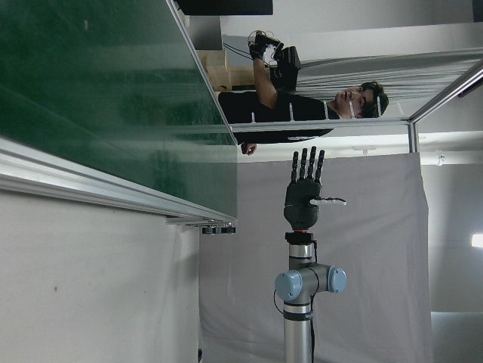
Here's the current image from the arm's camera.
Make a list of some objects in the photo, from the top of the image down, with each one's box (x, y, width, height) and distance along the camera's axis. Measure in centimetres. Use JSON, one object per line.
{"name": "grey curtain", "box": [296, 48, 187, 56], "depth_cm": 248.4}
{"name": "black motion capture glove", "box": [284, 147, 41, 84], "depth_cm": 112.3}
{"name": "grey curtain", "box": [199, 154, 233, 209], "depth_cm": 143.9}

